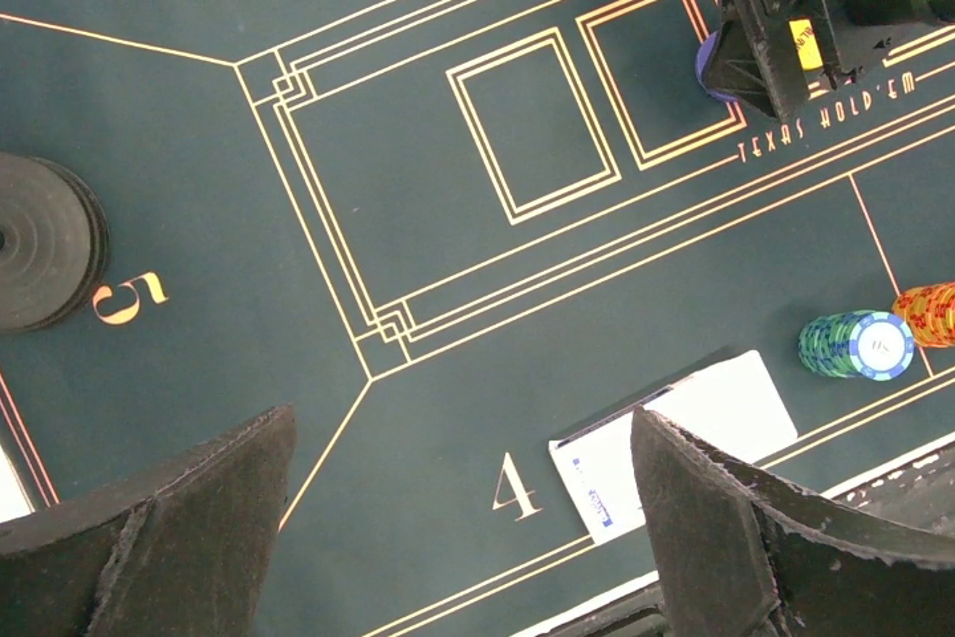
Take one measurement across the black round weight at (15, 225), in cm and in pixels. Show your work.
True span ≈ 10.4 cm
Opposite edges: (15, 155), (15, 331)
Span in the image = 331 - 155 = 176 px
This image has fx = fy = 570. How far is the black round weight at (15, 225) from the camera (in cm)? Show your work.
Depth = focal length * true span / span in the image = 570 * 10.4 / 176 = 33.7 cm
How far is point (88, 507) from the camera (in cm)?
8.2
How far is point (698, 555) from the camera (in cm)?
10.0
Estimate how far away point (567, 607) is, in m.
0.372
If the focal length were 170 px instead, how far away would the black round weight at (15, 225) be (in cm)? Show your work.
Depth = focal length * true span / span in the image = 170 * 10.4 / 176 = 10.0 cm
